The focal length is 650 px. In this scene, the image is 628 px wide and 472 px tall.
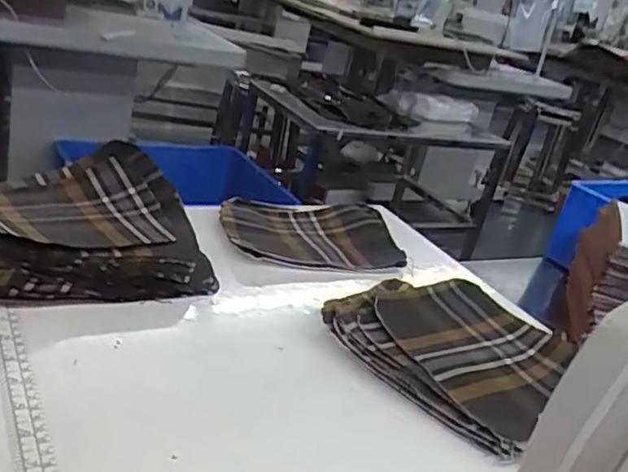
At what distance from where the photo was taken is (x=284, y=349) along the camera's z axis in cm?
51.4

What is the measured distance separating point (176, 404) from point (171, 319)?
0.264 feet

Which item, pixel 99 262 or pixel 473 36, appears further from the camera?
pixel 473 36

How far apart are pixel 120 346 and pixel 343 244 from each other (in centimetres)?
31.6

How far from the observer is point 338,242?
0.747m

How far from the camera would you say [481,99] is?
242.7 centimetres

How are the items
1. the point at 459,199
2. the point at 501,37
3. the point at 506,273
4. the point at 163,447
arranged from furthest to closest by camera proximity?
the point at 459,199, the point at 501,37, the point at 506,273, the point at 163,447

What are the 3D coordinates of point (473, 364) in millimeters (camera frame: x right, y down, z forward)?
(131, 105, 532)

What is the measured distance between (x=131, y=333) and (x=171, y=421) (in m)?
0.078

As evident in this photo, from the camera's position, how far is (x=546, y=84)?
2.571 m

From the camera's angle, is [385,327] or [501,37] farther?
[501,37]

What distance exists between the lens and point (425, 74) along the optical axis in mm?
2304

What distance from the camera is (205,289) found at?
1.862 feet

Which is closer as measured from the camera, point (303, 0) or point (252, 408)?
point (252, 408)

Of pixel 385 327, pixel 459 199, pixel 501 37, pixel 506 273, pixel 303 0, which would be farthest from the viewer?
pixel 459 199

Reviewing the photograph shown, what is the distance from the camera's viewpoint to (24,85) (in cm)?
156.0

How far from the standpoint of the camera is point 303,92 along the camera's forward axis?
1922 mm

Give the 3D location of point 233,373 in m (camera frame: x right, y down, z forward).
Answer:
(-0.061, 0.105, 0.492)

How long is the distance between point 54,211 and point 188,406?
8.73 inches

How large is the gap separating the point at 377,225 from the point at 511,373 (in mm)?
270

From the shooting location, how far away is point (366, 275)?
0.660 metres

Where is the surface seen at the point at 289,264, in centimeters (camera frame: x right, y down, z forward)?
(-2.5, 2.9, 64.8)

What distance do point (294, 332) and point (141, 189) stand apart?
0.208m
